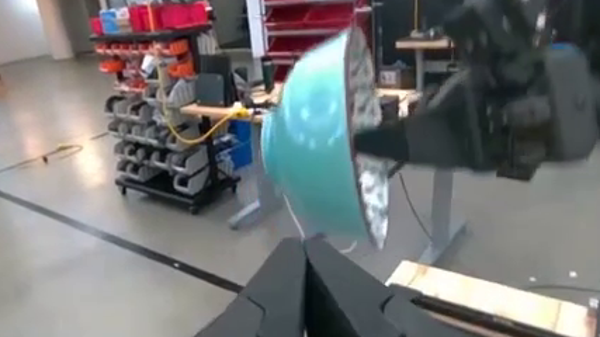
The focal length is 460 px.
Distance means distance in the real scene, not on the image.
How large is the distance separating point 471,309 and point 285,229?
6.989 feet

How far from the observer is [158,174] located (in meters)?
3.393

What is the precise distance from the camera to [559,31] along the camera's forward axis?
30.2 centimetres

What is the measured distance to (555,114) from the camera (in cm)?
24.7

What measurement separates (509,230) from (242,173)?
197.5 cm

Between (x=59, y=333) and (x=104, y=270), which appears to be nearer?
(x=59, y=333)

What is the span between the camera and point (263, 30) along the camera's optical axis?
20.111ft

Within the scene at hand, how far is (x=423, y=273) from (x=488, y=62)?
28.09 inches

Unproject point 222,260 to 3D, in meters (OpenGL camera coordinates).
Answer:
(-0.449, -0.530, -2.577)

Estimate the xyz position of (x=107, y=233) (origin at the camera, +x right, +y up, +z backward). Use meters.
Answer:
(-1.301, -0.441, -2.954)

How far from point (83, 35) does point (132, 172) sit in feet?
13.847

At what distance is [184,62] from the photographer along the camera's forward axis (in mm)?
2809

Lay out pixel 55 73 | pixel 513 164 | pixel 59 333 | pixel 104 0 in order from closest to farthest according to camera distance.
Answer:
pixel 513 164
pixel 59 333
pixel 104 0
pixel 55 73

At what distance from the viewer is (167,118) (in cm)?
283.7

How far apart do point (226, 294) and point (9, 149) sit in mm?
3957

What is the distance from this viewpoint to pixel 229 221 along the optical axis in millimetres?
2992

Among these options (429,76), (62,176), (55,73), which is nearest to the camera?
(62,176)

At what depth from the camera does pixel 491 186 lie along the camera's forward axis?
3244 mm

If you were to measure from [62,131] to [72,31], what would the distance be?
208.7 centimetres

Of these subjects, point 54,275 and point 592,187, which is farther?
point 592,187

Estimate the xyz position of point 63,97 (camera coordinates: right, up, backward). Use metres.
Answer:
(-3.431, 1.031, -6.349)

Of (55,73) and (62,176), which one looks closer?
(62,176)

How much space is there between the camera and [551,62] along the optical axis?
9.69 inches
